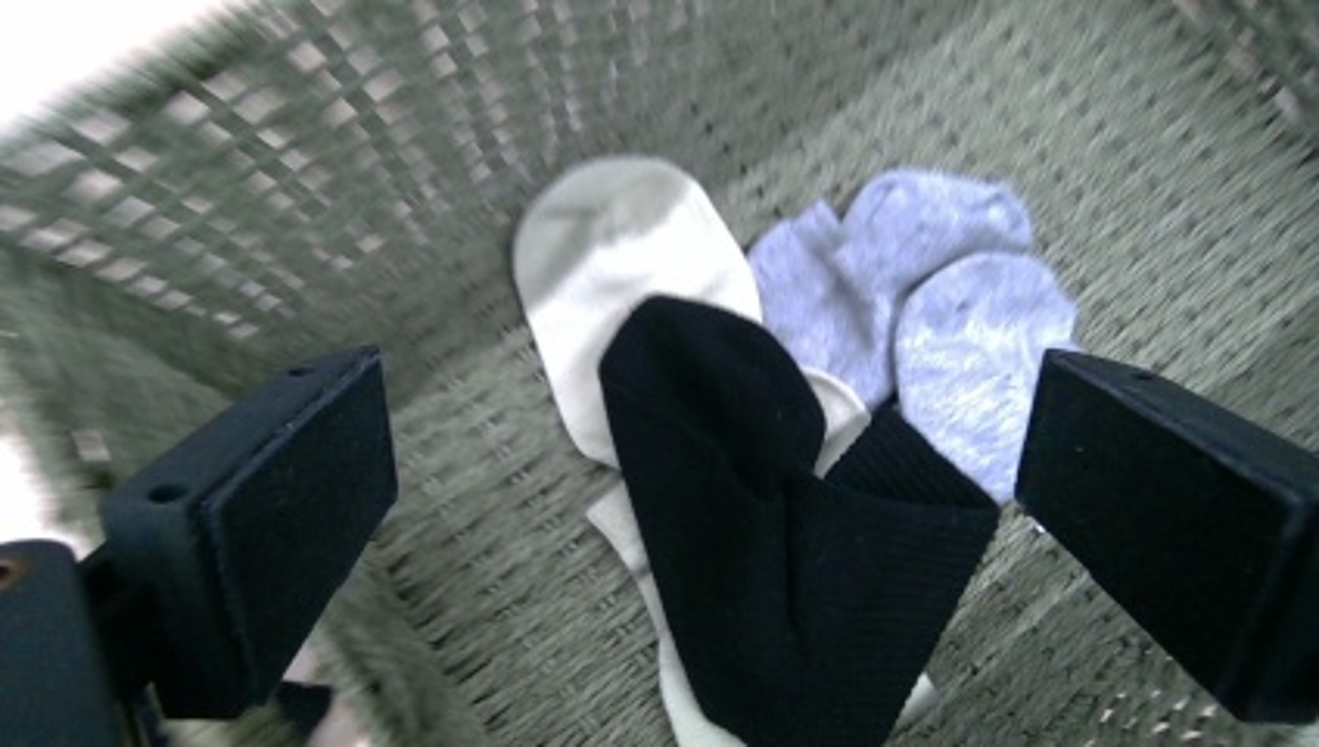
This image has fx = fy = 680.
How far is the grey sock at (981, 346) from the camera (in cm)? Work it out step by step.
Physical span ~ 6.8 cm
Opposite edges: (937, 447), (1022, 256)
Apparent span = sqrt((1022 - 937)**2 + (447 - 256)**2) = 209 px
Distance = focal length * physical span / apparent span = 680 * 6.8 / 209 = 22.1 cm
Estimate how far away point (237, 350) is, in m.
0.21
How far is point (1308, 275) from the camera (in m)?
0.25
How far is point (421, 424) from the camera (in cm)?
23.0
